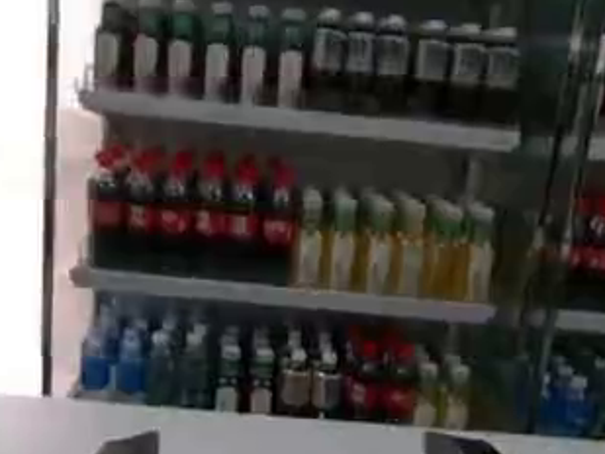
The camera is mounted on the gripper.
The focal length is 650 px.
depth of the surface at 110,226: 1.32 metres
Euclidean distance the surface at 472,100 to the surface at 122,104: 0.72 metres
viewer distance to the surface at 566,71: 1.23 metres
